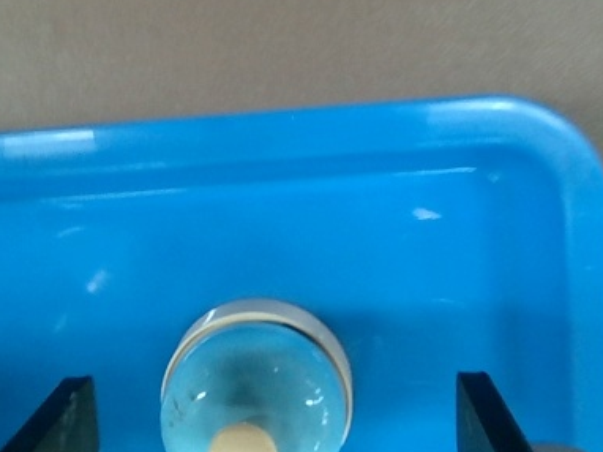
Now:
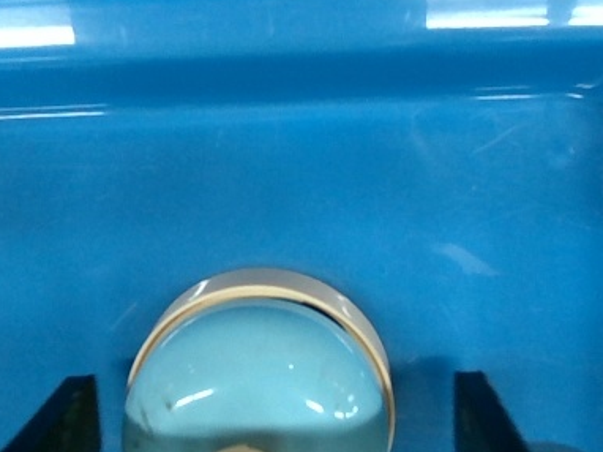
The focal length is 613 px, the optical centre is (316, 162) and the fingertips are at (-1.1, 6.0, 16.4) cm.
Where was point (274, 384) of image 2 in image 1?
[264, 381]
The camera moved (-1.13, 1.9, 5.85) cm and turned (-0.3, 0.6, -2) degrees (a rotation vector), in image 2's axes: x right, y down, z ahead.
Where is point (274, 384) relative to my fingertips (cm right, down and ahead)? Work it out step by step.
Same point in image 1: (264, 381)
Lens distortion: small
With the camera's turn undone = (264, 381) rotated by (0.3, -0.6, 2) degrees = (250, 376)
Disparity in x = 250 - 274 = -24 px
Pixels from centre = 250 - 316 = -66 px
Depth = (focal length * move right - pixels from centre * move ahead) / disparity = (613 * (-1.13) - (-66) * 5.85) / (-24) = (-692.69 - (-386.1)) / (-24) = -306.59 / (-24) = 12.8 cm
Right of the camera = (x - centre x) * depth / focal length = (274 - 316) * 12.8 / 613 = -0.9 cm
Down from the camera = (y - centre y) * depth / focal length = (384 - 162) * 12.8 / 613 = 4.6 cm
Offset = (right, down, depth) - fingertips = (-0.9, 4.6, 12.8) - (-1.1, 6.0, 16.4) = (0.2, -1.4, -3.6) cm
Between the fingers? maybe
